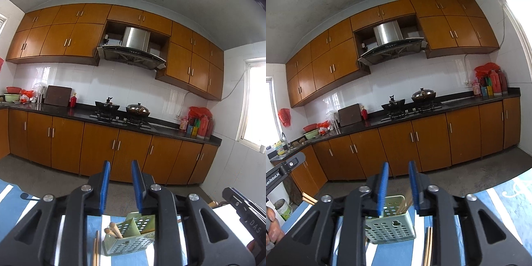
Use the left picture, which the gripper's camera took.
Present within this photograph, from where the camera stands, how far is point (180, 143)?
149.0 centimetres

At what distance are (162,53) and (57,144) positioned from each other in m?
1.938

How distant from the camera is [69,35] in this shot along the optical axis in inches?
43.60

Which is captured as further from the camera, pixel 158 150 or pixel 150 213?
pixel 158 150

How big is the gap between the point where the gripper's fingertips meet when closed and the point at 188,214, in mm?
86

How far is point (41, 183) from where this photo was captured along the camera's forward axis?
104.4cm

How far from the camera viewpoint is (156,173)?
1.551 metres

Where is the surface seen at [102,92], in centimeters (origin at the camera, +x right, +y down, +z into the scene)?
(-43.9, -59.7, 173.6)

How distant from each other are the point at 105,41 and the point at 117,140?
1473mm

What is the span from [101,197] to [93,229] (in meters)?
0.349

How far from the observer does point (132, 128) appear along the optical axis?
135.2 cm

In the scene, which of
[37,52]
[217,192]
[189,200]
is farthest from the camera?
[217,192]

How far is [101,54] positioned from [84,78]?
45.0cm

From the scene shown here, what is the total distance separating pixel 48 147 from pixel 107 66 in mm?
1391

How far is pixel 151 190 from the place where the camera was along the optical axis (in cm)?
7.5

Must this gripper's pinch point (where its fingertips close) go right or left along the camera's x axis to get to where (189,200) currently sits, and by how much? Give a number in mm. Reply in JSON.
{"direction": "right", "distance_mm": 49}

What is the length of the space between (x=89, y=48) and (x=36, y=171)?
5.524 feet

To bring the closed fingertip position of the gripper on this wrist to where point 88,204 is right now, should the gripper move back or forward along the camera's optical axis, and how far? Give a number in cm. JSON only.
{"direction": "back", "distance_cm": 6.7}

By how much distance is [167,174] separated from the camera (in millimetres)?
1584

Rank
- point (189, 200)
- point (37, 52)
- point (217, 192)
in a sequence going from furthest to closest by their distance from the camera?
1. point (217, 192)
2. point (37, 52)
3. point (189, 200)

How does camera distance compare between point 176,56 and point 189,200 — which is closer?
point 189,200

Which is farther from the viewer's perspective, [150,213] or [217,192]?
[217,192]

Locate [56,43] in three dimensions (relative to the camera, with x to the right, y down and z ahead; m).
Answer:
(-0.973, -1.187, 1.104)

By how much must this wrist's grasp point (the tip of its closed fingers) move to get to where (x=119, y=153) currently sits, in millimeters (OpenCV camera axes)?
(-141, 191, 1266)

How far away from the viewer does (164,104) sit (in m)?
1.930

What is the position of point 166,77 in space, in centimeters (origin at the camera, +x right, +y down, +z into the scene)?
(46.9, -75.0, 154.8)

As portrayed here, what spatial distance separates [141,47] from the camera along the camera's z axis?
1.374 m
